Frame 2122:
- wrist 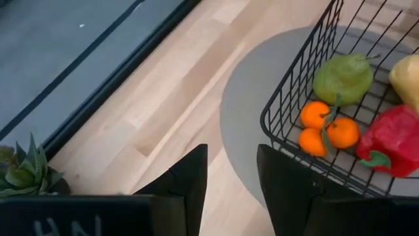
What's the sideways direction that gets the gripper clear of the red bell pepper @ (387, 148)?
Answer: Left.
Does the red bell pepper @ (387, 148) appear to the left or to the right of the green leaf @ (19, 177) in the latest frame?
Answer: Right.
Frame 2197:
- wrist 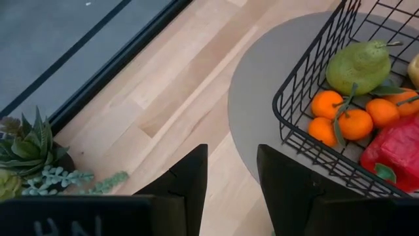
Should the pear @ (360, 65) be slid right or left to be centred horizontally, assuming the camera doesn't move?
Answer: Left.
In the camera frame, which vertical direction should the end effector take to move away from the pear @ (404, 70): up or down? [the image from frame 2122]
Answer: Down.
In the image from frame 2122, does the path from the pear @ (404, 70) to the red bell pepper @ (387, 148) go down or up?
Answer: Down.
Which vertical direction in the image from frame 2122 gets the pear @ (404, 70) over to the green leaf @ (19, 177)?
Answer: Down.
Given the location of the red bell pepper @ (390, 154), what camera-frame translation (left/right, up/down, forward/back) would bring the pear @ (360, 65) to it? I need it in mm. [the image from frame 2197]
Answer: Right 14 mm, down 114 mm, back 31 mm.
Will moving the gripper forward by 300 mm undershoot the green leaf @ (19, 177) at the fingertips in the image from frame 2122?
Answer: No.
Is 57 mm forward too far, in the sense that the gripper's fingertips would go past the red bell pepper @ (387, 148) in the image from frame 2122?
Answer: No.
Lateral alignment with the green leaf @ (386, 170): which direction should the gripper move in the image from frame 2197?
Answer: Right.
